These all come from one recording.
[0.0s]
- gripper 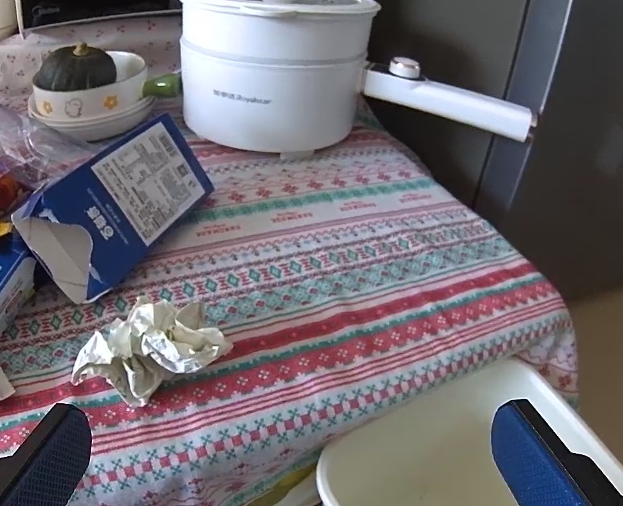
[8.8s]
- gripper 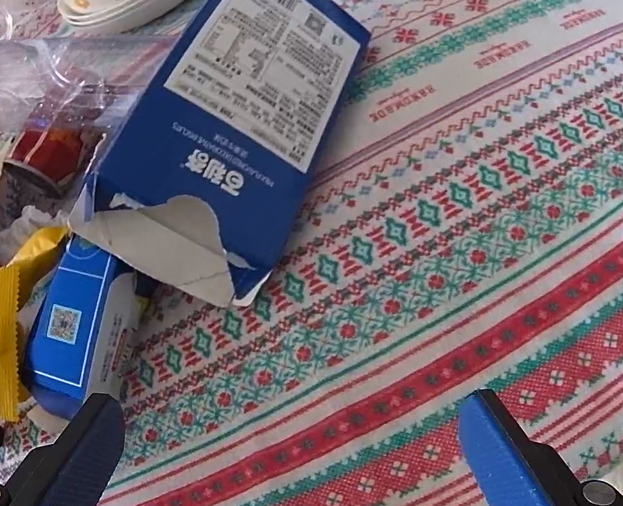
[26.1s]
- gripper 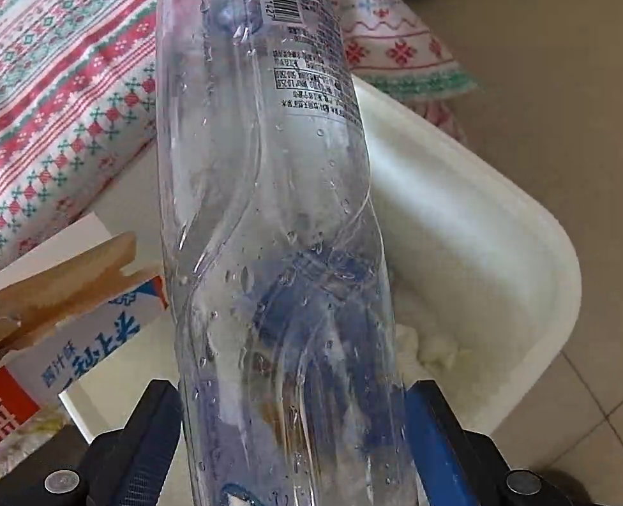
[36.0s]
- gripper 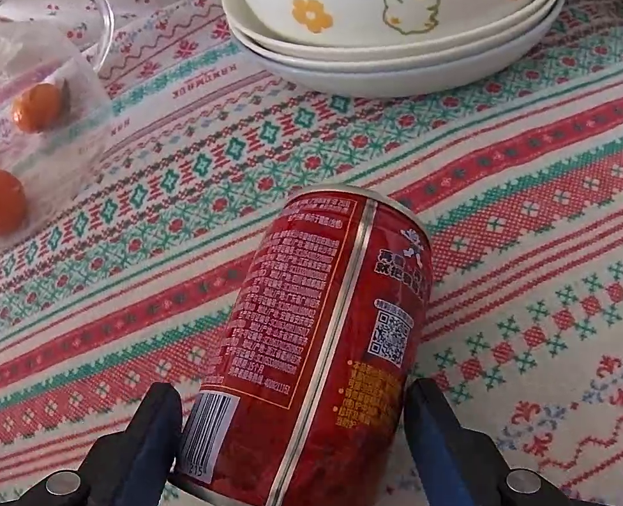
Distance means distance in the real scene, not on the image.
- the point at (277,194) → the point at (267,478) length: 4.8 inches.
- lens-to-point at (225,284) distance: 6.7 inches.
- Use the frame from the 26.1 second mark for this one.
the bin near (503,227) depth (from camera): 8.0 inches.
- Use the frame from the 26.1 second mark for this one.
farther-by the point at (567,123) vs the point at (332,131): 12.6 inches.
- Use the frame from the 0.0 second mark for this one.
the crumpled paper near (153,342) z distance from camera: 9.2 inches.
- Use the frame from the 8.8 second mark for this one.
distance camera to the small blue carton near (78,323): 7.2 inches.
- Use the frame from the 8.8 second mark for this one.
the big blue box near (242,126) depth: 7.8 inches.
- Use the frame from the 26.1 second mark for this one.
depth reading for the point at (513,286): 8.4 inches.
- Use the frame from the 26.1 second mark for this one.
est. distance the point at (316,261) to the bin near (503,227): 5.7 inches.
